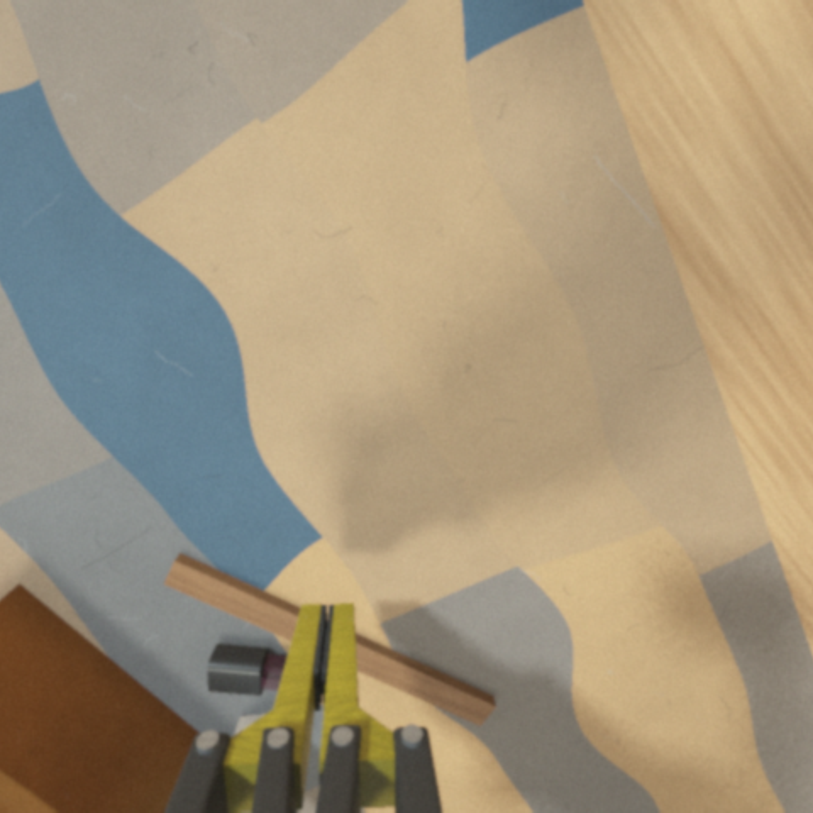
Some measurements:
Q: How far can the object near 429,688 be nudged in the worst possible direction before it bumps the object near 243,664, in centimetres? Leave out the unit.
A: 0.7
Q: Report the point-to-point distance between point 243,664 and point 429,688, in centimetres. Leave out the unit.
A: 7.5
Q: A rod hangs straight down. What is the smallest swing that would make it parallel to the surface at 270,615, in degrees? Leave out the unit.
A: 89
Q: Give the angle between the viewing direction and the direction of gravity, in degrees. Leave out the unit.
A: 18
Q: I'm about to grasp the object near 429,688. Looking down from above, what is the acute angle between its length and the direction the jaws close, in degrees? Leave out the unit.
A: 28
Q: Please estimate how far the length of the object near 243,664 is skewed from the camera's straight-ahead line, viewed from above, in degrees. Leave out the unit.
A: 84
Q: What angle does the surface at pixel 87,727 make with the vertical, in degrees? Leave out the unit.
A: 0
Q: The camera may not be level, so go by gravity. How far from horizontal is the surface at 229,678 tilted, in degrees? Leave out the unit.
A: 2
